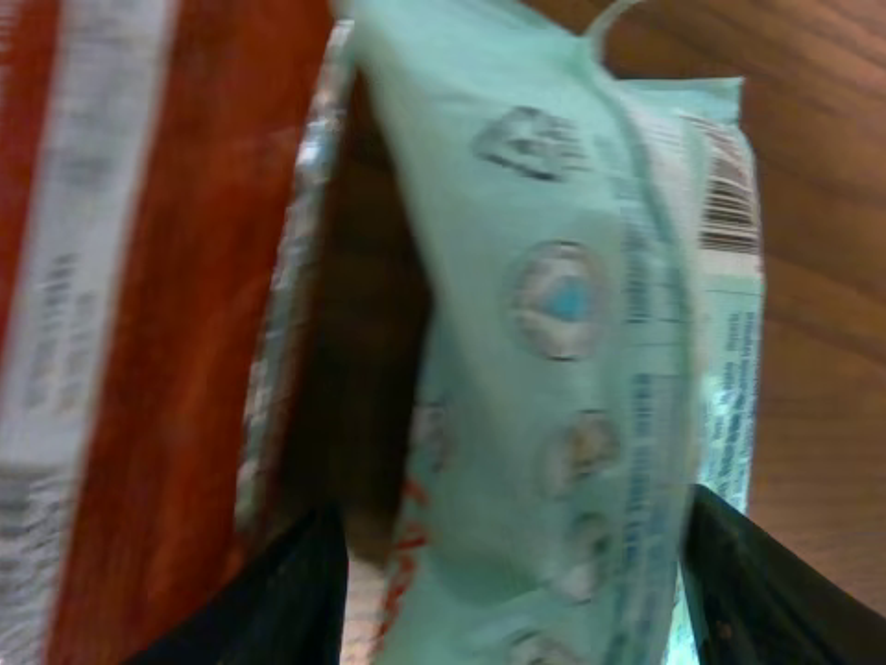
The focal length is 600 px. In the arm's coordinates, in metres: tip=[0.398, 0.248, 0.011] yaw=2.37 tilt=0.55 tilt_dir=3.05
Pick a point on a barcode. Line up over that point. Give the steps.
Barcode: at (19, 497)
Where the gripper would land: (495, 550)
Offset right in the picture ≈ -0.061 m
Offset up in the picture ≈ 0.016 m
Picture right, in the arm's axes = (cos(yaw), sin(yaw)) = (cos(2.37), sin(2.37)) = (-0.717, 0.697)
Picture up, in the arm's axes = (-sin(yaw), cos(yaw)) = (-0.697, -0.717)
Move = offset right * picture right + offset up * picture up = -0.061 * (-0.717, 0.697) + 0.016 * (-0.697, -0.717) = (0.033, -0.054) m
New position = tip + move = (0.398, 0.248) + (0.033, -0.054) = (0.431, 0.194) m
Distance to move = sqrt(0.033^2 + (-0.054)^2) = 0.063 m
Lined up before moving (within 0.02 m)? 0.063 >= 0.02, so no
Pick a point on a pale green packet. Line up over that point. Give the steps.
Pale green packet: at (552, 172)
Where the gripper would land: (495, 550)
Offset right in the picture ≈ 0.001 m
Offset up in the picture ≈ 0.056 m
Picture right, in the arm's axes = (cos(yaw), sin(yaw)) = (cos(2.37), sin(2.37)) = (-0.717, 0.697)
Picture up, in the arm's axes = (-sin(yaw), cos(yaw)) = (-0.697, -0.717)
Move = offset right * picture right + offset up * picture up = 0.001 * (-0.717, 0.697) + 0.056 * (-0.697, -0.717) = (-0.040, -0.039) m
New position = tip + move = (0.398, 0.248) + (-0.040, -0.039) = (0.358, 0.209) m
Distance to move = sqrt((-0.040)^2 + (-0.039)^2) = 0.056 m
Lined up before moving (within 0.02 m)? 0.056 >= 0.02, so no
